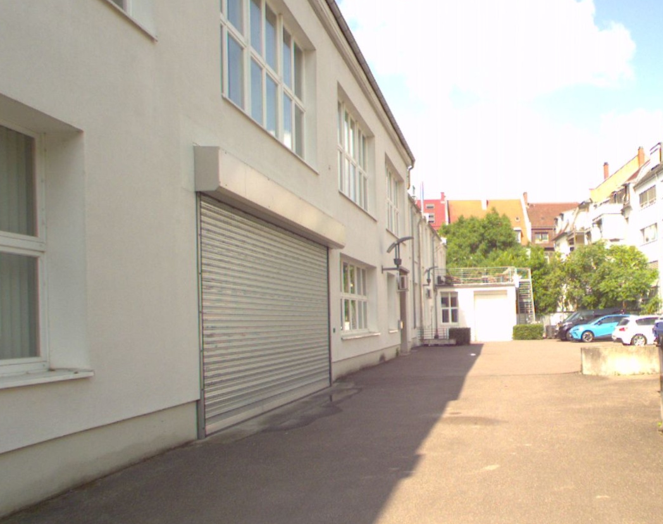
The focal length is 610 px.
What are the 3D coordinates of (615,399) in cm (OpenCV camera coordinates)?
(487, 230, 964)

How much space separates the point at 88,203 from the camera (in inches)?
290

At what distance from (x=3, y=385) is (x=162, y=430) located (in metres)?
2.52

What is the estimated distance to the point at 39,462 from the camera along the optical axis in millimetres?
5862

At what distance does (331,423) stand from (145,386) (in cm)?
284

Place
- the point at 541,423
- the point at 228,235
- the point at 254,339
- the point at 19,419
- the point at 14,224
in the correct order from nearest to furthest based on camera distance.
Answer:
the point at 19,419
the point at 14,224
the point at 541,423
the point at 228,235
the point at 254,339

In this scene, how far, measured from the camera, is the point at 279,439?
8.17 meters

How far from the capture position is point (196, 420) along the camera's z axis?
8.52 metres

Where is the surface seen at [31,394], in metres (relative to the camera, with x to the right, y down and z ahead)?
(-2.43, 1.13, 5.79)

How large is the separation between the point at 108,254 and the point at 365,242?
1216 cm

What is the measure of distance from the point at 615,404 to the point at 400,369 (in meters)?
8.74

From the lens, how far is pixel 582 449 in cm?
613

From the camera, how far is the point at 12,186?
21.4 feet

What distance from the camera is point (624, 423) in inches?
286

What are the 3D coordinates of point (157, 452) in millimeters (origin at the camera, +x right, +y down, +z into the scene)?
(-1931, 2193, 7557)

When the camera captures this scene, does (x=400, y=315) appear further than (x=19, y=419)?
Yes

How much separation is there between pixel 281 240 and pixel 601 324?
26287mm

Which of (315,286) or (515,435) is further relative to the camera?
(315,286)

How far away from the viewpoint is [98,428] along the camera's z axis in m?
6.62

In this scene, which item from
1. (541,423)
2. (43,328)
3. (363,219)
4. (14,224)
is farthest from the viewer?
(363,219)

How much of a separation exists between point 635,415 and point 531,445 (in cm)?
233

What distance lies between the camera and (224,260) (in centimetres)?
940

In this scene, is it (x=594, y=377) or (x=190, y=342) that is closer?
(x=190, y=342)
